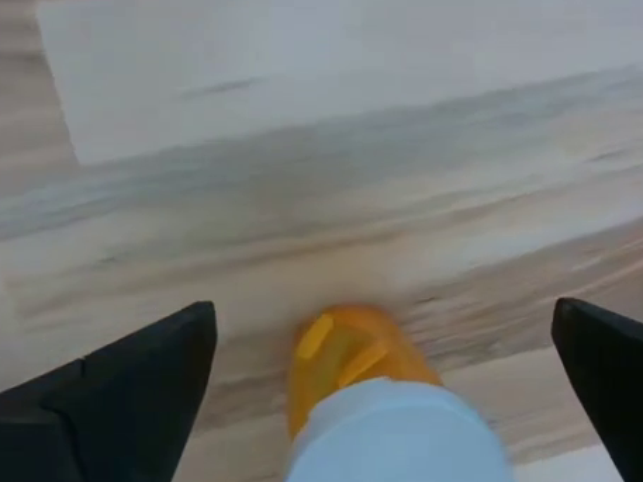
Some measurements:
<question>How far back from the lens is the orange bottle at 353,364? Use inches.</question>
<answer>4.1 in.</answer>
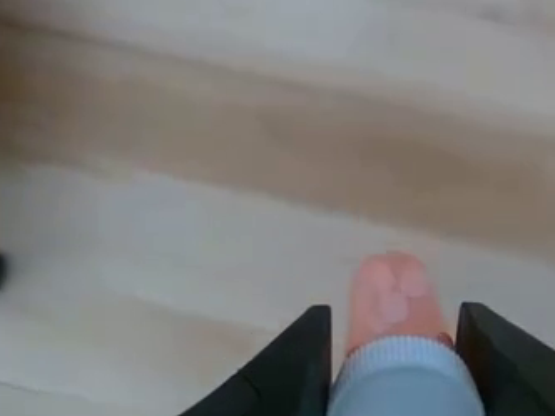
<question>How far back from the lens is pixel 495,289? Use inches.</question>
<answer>6.5 in.</answer>
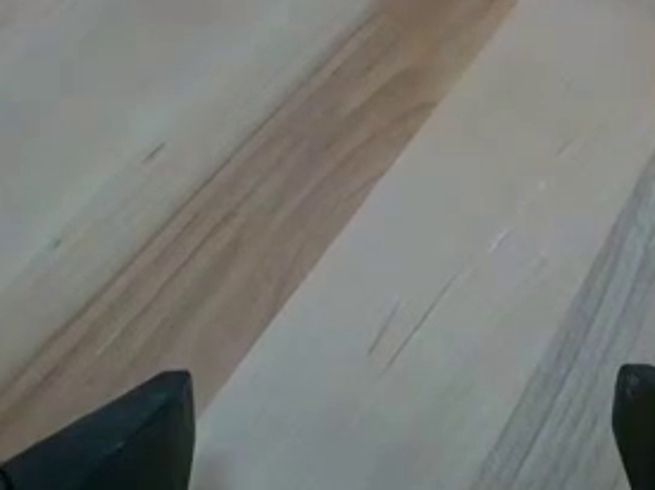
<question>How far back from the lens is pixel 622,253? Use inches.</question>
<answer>5.6 in.</answer>
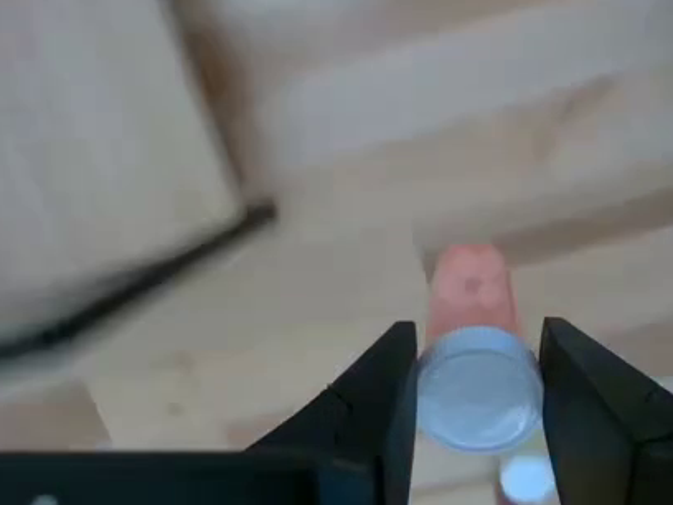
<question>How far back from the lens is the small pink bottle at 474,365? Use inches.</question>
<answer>3.6 in.</answer>
